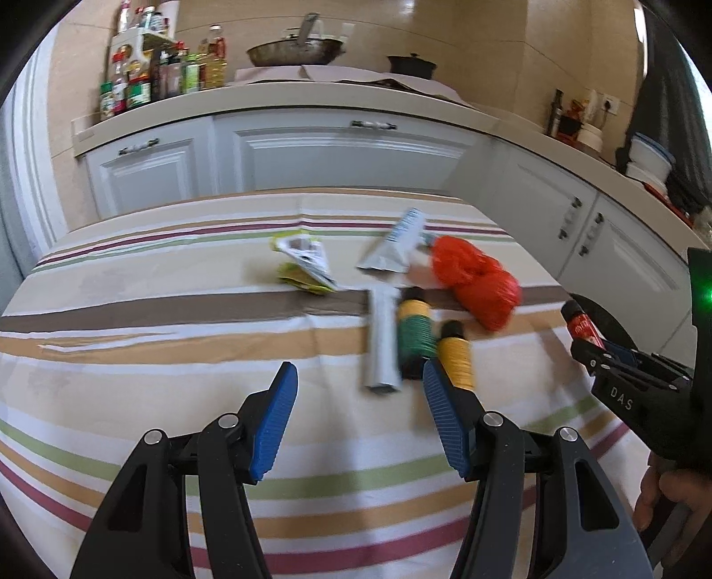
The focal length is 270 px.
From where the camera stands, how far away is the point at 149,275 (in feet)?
0.671

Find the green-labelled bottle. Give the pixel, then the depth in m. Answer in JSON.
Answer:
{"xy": [416, 334], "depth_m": 0.166}

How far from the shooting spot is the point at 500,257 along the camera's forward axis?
29.7cm

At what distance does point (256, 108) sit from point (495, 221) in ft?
2.489

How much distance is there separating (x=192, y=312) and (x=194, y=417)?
8.7cm

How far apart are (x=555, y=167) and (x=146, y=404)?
2.796ft

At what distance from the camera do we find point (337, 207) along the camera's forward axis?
1.122 feet

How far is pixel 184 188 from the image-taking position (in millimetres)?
539

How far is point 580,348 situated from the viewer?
162 mm

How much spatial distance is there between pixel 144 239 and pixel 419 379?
1.100 ft

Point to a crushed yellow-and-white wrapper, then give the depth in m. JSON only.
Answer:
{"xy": [307, 263], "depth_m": 0.197}

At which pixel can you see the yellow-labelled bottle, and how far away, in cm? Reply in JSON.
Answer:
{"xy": [456, 356], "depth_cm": 15.4}

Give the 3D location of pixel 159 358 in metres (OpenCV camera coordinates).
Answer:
(-0.136, 0.040, 0.146)

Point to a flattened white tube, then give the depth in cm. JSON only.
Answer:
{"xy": [396, 245], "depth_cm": 24.3}

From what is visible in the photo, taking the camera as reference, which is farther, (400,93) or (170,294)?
(400,93)

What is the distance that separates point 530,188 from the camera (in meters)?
0.615

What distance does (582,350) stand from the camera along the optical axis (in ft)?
0.522

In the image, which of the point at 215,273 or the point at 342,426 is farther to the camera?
the point at 215,273

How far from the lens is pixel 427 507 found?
104 mm

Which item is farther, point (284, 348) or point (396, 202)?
point (396, 202)

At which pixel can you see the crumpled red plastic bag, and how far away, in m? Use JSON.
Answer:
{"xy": [476, 281], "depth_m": 0.199}

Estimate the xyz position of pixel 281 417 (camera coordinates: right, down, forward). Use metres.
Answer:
(-0.029, 0.044, 0.092)
